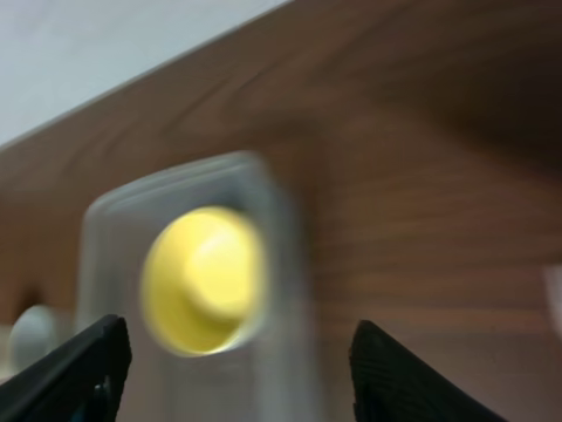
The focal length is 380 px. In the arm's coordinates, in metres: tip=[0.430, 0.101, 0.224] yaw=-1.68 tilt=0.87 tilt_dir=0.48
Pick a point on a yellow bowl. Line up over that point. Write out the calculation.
Yellow bowl: at (204, 271)
Going straight down, the gripper lands at: (407, 323)
Offset right in the image ≈ -0.163 m
Offset up in the image ≈ 0.044 m
Image right, in the arm's axes = (cos(yaw), sin(yaw)) = (cos(-1.68), sin(-1.68)) = (-0.109, -0.994)
Image up, in the arm's axes = (-sin(yaw), cos(yaw)) = (0.994, -0.109)
Move = offset right × image right + offset up × image up = -0.163 × (-0.109, -0.994) + 0.044 × (0.994, -0.109) = (0.062, 0.157) m
Target = tip + move = (0.430, 0.101) + (0.062, 0.157) = (0.492, 0.258) m
Distance to move = √(0.062² + 0.157²) = 0.169 m
Already lined up (within 0.02 m)? 0.169 ≥ 0.02, so no
